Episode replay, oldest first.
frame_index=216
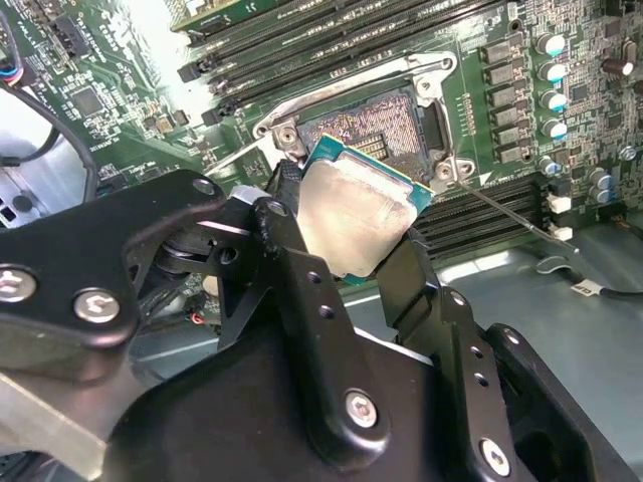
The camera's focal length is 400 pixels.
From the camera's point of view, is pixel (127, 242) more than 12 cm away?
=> No
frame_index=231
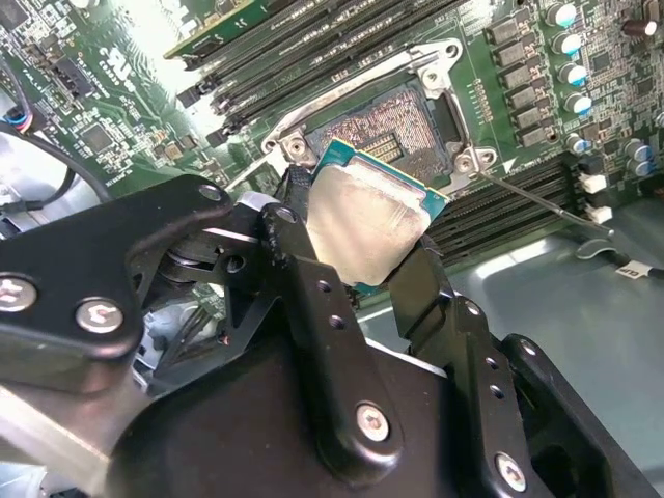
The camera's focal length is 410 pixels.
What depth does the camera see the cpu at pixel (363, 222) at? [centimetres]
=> About 14.1 cm
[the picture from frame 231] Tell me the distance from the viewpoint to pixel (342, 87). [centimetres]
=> About 18.8 cm
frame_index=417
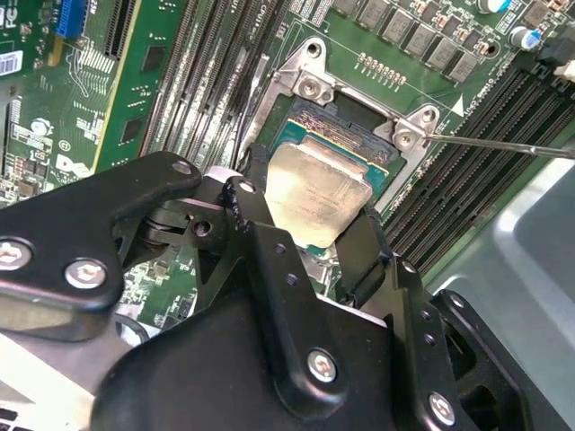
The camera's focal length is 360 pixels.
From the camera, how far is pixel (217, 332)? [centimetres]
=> About 6.5 cm
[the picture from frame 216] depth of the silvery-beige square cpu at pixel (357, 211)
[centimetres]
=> About 14.0 cm
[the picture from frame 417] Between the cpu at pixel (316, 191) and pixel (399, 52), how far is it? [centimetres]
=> About 6.3 cm
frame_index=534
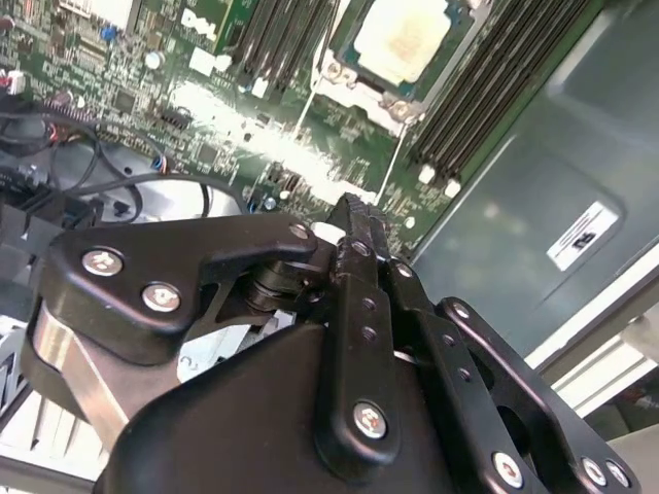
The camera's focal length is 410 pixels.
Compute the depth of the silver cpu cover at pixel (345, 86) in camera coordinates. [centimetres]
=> About 24.1 cm
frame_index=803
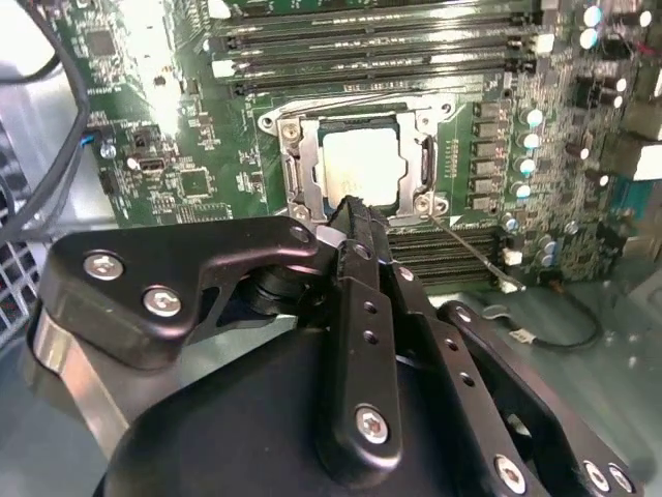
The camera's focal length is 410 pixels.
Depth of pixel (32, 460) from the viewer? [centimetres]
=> About 19.0 cm
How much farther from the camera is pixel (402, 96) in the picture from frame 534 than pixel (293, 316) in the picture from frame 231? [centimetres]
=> 16.5 cm
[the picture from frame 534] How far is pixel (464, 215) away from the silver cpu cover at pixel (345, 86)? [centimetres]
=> About 11.2 cm
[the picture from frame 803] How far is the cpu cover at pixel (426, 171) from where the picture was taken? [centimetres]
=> About 22.6 cm
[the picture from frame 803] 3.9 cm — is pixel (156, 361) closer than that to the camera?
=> No
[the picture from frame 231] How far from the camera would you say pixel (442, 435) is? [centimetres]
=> About 7.5 cm
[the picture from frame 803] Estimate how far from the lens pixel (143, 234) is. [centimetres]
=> About 8.1 cm
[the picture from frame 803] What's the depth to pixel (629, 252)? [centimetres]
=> About 23.0 cm
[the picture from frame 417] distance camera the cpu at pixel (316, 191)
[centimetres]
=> About 14.2 cm
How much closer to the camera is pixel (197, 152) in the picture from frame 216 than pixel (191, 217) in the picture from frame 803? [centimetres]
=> 3.2 cm
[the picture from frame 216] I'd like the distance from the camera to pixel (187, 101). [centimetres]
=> About 19.4 cm
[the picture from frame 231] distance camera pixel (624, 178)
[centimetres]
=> About 21.5 cm
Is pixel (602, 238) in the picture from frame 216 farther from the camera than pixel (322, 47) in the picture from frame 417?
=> Yes
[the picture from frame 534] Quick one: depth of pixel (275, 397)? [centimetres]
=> About 6.6 cm
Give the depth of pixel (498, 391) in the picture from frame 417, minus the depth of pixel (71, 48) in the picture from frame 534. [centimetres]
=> -14.9 cm
